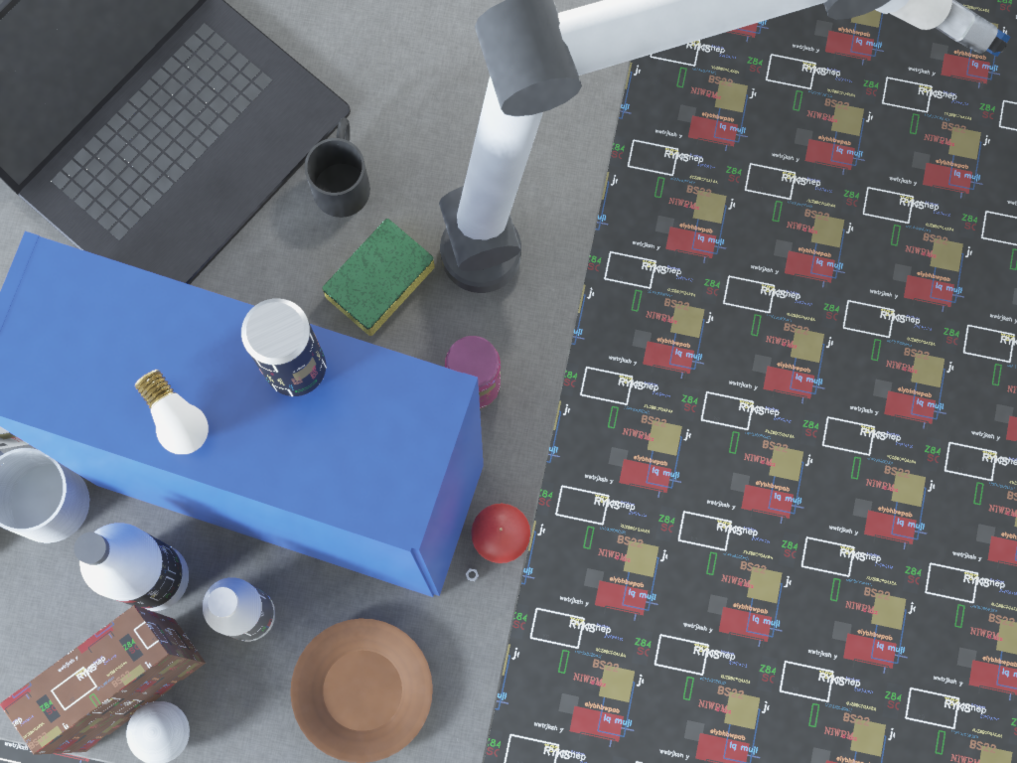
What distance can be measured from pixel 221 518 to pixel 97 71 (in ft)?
1.864

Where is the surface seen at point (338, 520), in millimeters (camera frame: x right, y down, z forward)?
(-143, 116, 1390)

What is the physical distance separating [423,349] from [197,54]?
1.477ft

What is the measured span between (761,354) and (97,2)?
4.186 ft

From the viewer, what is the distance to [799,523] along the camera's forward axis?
8.702ft

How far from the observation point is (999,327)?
2.721 m

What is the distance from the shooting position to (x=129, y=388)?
141.3 centimetres

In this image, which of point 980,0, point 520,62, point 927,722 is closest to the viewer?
point 520,62

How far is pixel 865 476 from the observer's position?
2669 mm

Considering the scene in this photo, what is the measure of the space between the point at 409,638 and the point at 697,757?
904 mm

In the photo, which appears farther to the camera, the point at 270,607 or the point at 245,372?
the point at 270,607

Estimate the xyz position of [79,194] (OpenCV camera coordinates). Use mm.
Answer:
(-502, -219, 1936)

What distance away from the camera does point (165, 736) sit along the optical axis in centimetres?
175.8

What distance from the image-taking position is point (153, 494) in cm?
171.7

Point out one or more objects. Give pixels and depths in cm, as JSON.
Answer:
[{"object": "mug", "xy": [338, 174], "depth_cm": 195.1}, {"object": "laptop", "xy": [151, 124], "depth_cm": 195.4}]

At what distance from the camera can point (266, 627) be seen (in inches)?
71.44

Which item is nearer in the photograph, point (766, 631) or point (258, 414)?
point (258, 414)

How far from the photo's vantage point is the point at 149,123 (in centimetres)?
195.4
